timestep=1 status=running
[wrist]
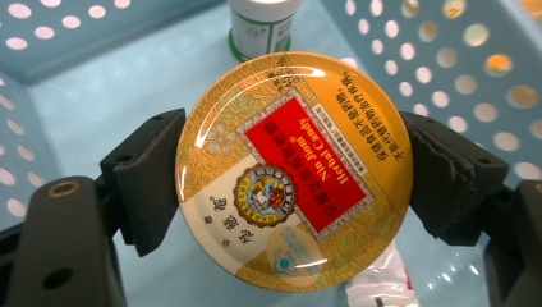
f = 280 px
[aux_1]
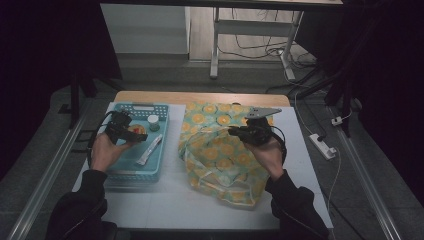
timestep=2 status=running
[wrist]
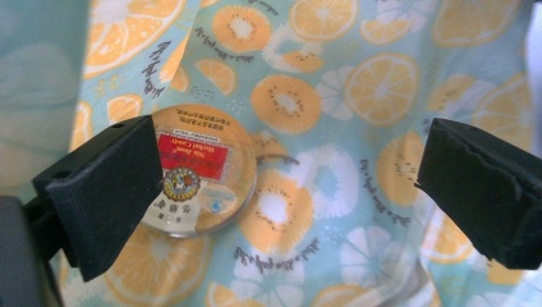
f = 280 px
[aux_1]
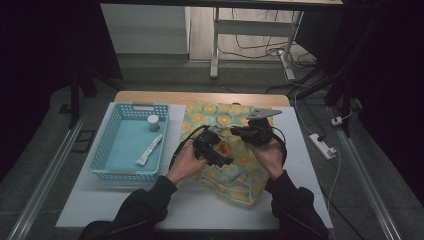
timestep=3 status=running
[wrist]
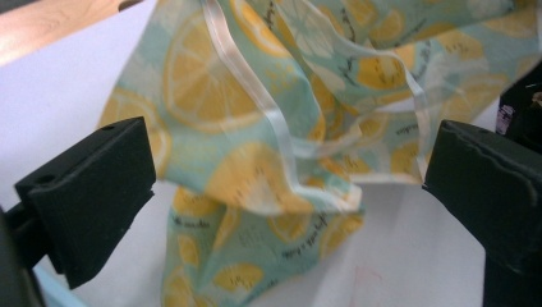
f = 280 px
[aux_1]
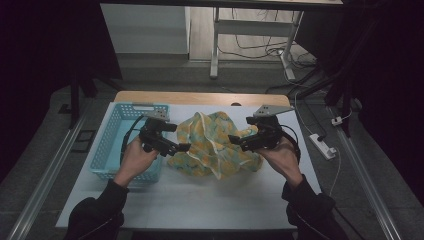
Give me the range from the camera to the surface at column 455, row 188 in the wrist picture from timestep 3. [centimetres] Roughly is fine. 7 cm
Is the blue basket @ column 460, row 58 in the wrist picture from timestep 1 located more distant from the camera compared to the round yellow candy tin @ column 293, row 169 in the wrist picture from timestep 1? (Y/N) Y
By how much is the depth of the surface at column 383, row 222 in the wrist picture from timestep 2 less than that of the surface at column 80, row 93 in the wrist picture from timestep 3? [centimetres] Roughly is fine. 10 cm
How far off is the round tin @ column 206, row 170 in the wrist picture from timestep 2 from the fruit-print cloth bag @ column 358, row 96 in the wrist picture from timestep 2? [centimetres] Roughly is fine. 12 cm
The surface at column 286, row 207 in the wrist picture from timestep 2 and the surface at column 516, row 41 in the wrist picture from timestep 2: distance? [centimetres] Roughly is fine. 15 cm
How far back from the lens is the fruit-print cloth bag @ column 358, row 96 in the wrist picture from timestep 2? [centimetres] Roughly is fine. 19 cm
